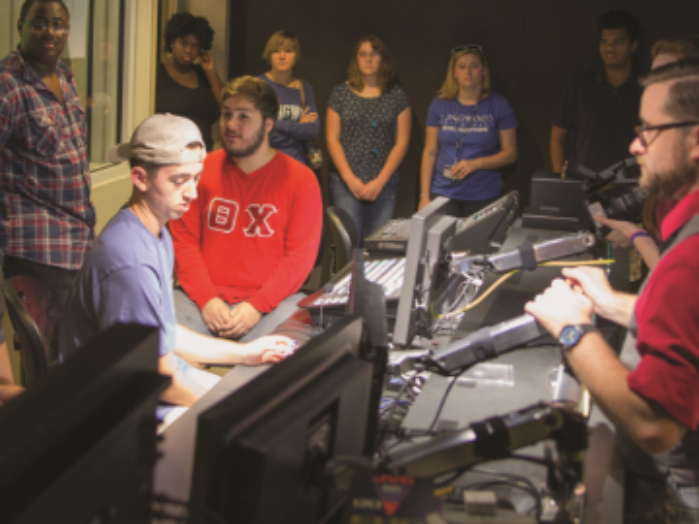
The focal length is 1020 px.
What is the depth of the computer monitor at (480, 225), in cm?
400.8
